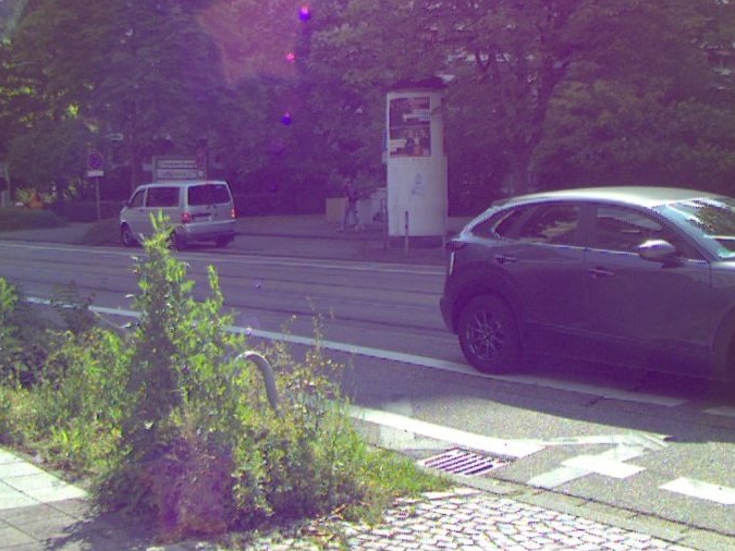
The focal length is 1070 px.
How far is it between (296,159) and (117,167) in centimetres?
1140

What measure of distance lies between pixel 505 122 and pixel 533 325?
1762 centimetres

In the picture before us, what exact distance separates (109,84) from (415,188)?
1345 centimetres

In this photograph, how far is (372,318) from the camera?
1241 centimetres

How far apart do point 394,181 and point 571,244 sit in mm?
19135

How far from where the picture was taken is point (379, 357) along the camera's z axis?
1003cm

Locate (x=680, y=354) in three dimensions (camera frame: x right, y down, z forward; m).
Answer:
(2.25, 0.55, 8.11)

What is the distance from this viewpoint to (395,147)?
27470 mm

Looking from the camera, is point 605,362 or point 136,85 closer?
point 605,362

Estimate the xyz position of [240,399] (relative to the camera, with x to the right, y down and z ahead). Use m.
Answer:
(-0.86, 0.79, 7.12)

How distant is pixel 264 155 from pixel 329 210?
858 centimetres

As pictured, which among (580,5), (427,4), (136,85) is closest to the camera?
(580,5)

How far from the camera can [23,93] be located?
60859 mm

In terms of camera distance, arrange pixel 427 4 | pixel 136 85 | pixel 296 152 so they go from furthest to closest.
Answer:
pixel 296 152 → pixel 136 85 → pixel 427 4

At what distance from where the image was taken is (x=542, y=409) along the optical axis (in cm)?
787

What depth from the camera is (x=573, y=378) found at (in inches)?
349

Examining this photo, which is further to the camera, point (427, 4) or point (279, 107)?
point (279, 107)

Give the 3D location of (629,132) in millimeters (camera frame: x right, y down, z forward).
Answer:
(7237, -3866, 30520)

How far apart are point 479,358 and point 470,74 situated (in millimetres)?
20774

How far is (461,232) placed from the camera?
406 inches

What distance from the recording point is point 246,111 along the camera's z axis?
4080cm

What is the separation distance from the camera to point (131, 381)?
5.62 meters

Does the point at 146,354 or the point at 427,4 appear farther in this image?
the point at 427,4
